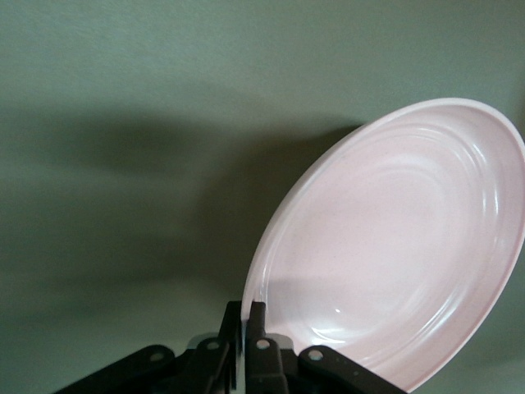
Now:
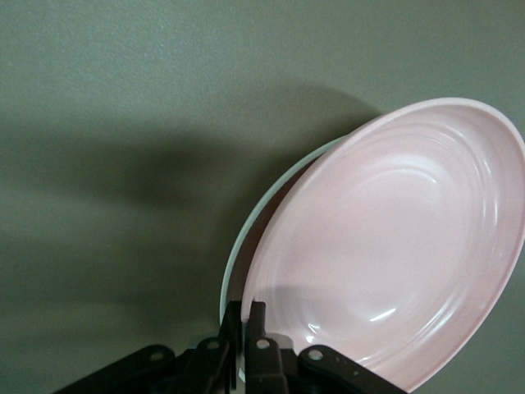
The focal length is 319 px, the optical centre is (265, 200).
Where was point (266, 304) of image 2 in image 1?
moved
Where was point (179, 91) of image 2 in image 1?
[247, 121]
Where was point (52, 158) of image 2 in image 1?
[168, 174]
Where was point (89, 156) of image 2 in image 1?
[190, 171]
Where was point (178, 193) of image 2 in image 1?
[248, 190]
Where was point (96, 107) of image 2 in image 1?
[195, 137]
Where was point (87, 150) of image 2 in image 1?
[189, 167]
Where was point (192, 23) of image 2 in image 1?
[255, 73]
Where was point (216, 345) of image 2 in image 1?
on the gripper
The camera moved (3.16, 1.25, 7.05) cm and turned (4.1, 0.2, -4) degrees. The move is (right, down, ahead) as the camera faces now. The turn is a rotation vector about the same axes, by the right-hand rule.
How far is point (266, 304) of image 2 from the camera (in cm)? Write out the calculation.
Same point in image 1: it moved, so can't triangulate
Depth ≈ 15.9 cm
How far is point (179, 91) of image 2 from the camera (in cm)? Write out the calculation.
Same point in image 1: (247, 121)
Lens distortion: small
Without the rotation = (247, 121) rotated by (-4.1, -0.2, 4) degrees = (251, 144)
Parallax in x = 251 - 179 = 72 px
Pixels from centre = 251 - 265 = -14 px
Depth = (focal length · move right - pixels from centre · move ahead) / parallax = (319 · 3.16 - (-14) · 7.05) / 72 = (1008.04 - (-98.7)) / 72 = 1106.74 / 72 = 15.4 cm
